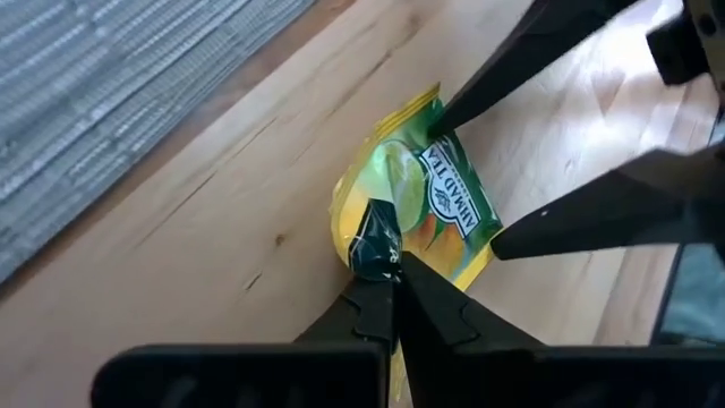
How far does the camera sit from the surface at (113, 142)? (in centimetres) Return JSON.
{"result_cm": 6.7}

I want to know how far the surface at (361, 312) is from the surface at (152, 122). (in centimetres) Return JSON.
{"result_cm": 5.4}

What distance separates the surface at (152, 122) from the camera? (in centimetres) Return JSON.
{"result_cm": 7.1}

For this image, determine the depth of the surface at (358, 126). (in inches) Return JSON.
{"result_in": 3.9}

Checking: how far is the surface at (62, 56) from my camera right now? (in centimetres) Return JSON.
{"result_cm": 6.2}

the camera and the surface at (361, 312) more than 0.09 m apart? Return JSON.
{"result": false}

